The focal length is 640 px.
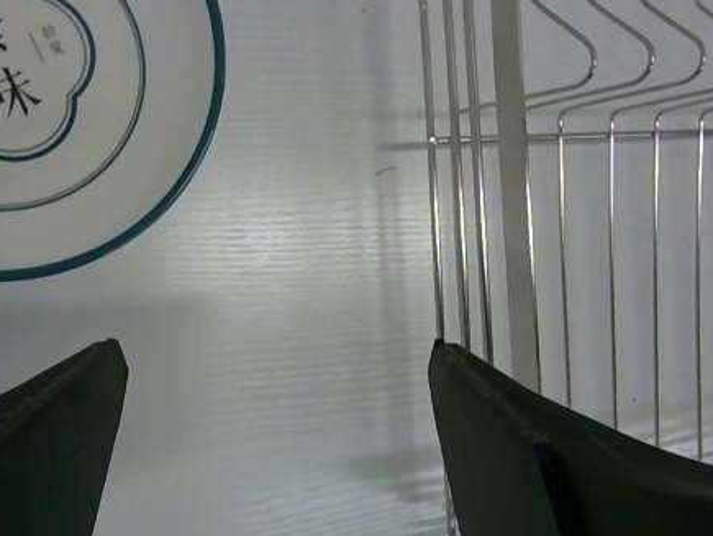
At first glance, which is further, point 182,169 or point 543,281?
point 543,281

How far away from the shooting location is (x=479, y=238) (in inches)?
13.17

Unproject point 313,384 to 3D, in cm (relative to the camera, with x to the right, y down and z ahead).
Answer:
(-2.1, 5.5, 30.3)

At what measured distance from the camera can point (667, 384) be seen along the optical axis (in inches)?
15.22

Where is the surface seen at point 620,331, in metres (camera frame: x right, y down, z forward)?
(0.147, 0.036, 0.371)

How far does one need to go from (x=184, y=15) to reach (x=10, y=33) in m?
0.071

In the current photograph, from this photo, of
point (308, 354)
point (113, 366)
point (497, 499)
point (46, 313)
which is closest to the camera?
point (497, 499)

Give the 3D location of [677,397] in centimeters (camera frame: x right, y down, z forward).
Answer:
(18.7, 7.6, 39.0)

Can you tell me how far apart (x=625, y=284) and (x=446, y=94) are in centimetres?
15.0

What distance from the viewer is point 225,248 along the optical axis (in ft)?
0.931

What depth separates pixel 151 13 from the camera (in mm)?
267

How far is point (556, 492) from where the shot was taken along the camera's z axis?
0.078 m

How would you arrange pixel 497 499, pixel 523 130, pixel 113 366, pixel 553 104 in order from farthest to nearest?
pixel 553 104
pixel 523 130
pixel 113 366
pixel 497 499

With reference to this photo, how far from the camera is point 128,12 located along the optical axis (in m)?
0.263

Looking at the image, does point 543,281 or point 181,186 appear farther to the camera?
point 543,281

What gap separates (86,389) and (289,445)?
0.623ft

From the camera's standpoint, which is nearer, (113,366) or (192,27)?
(113,366)

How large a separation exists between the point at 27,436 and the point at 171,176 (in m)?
0.193

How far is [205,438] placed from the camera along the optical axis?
28.4 cm

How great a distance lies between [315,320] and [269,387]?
38 mm

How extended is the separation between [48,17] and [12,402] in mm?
207

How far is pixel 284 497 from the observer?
299mm

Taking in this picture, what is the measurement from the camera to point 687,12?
0.381 metres
